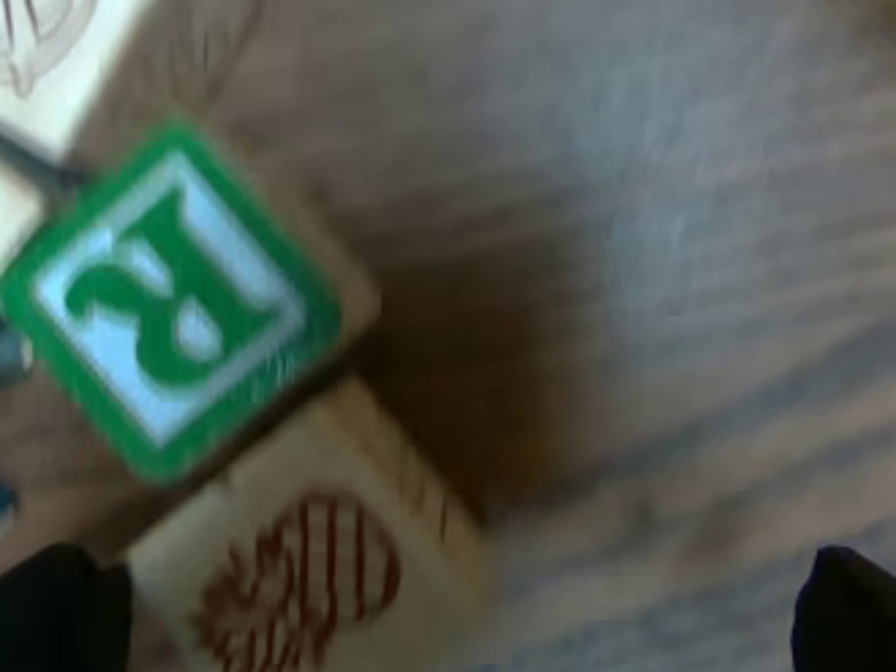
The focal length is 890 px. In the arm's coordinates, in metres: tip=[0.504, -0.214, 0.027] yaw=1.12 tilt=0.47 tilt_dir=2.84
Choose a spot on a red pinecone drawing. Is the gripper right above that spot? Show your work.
Red pinecone drawing: at (303, 583)
Going straight down, the gripper lands at: (419, 597)
Offset right in the image: about -0.012 m
Offset up in the image: about 0.001 m
Image right, in the arm's axes = (cos(yaw), sin(yaw)) = (cos(1.12), sin(1.12)) = (0.436, 0.900)
Image up, in the arm's axes = (-sin(yaw), cos(yaw)) = (-0.900, 0.436)
Move = offset right * image right + offset up * image up = -0.012 * (0.436, 0.900) + 0.001 * (-0.900, 0.436) = (-0.006, -0.010) m
New position = tip + move = (0.504, -0.214) + (-0.006, -0.010) = (0.498, -0.224) m
Length of the move = sqrt((-0.006)^2 + (-0.010)^2) = 0.012 m
Lined up (within 0.02 m)? 0.012 < 0.02, so yes
